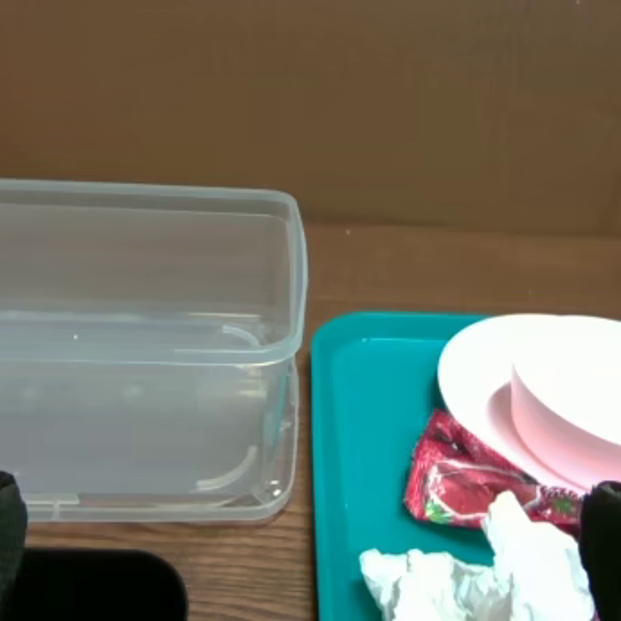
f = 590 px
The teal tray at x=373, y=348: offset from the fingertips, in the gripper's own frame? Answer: right: 4.8 cm, down: 14.3 cm, forward: 28.8 cm
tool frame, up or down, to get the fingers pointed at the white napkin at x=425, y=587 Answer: down
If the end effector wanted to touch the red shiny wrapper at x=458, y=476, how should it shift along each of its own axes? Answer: right: 7.7 cm, down: 13.8 cm, forward: 15.5 cm
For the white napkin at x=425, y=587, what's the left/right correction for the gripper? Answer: right: 4.8 cm
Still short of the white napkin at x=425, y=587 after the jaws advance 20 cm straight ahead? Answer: no
